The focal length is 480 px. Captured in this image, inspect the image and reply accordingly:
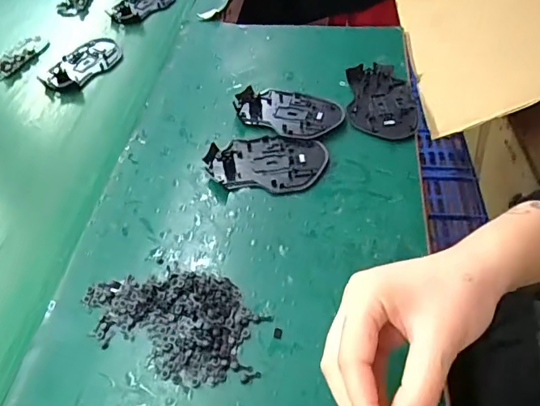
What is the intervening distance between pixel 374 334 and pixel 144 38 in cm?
54.7

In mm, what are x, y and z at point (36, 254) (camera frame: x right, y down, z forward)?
(-210, 45, 432)

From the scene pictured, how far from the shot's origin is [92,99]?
570 mm

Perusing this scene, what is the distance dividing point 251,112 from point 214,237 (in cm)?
15.9

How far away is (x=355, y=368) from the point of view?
26.4cm

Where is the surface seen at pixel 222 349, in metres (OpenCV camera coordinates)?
(-0.034, 0.105, 0.352)

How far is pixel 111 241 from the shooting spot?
41.9 cm

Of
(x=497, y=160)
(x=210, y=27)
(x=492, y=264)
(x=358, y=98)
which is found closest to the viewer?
(x=492, y=264)

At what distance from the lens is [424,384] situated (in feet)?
0.868

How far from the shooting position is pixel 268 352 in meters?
0.354

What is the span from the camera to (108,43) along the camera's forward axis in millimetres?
628

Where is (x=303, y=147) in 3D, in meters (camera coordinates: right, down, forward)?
(0.034, -0.057, 0.479)

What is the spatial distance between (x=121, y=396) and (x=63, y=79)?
1.304ft

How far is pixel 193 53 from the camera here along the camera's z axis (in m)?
0.588

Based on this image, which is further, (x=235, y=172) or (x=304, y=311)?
(x=235, y=172)

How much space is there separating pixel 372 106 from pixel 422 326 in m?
0.298

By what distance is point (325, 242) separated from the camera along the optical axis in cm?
40.9

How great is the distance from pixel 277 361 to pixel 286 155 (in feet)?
0.658

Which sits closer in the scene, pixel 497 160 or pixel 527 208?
pixel 527 208

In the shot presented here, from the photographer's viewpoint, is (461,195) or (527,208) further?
(461,195)

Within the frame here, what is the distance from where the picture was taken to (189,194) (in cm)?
44.9

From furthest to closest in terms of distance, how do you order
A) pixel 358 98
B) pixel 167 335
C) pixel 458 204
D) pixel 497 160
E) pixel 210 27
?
pixel 458 204 > pixel 497 160 > pixel 210 27 > pixel 358 98 > pixel 167 335

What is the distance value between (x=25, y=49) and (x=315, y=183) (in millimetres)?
464
